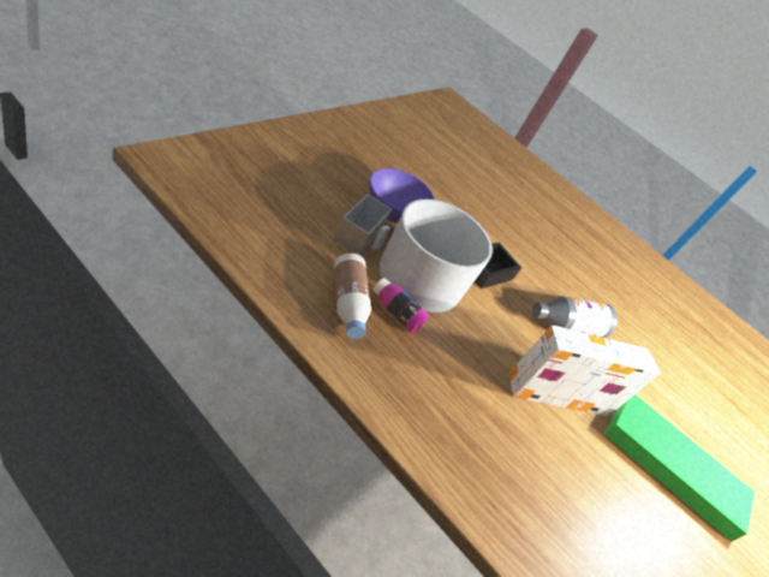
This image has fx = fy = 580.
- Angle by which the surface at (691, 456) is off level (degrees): 0°
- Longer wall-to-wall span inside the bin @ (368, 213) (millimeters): 99 mm
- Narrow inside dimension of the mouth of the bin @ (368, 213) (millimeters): 52 mm
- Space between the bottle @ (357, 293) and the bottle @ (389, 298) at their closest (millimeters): 16 mm
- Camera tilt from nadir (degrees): 49°
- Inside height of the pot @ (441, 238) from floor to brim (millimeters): 110 mm
